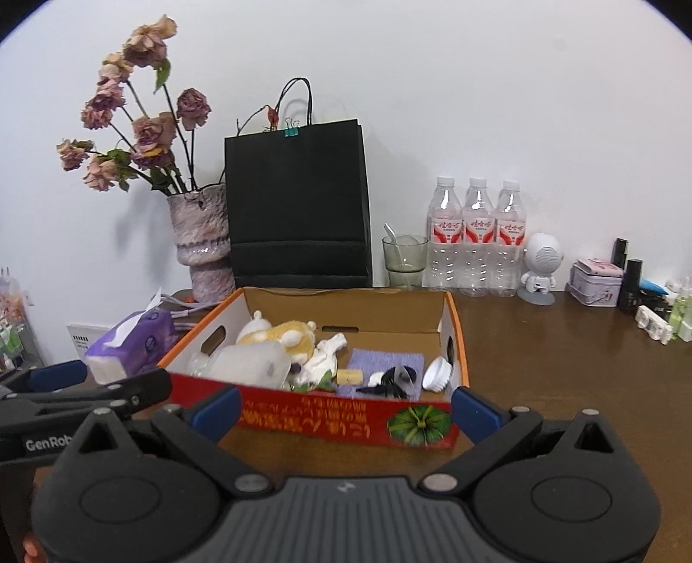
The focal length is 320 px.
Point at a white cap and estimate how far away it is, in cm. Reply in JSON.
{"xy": [437, 375], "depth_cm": 34.6}
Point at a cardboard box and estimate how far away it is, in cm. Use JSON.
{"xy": [329, 416], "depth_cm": 28.6}
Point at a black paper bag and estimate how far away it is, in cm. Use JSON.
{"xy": [299, 208], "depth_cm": 52.0}
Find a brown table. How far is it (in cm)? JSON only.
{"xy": [562, 368], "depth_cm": 37.3}
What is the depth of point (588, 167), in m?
0.471
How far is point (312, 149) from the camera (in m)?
0.477
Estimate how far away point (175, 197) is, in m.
0.521
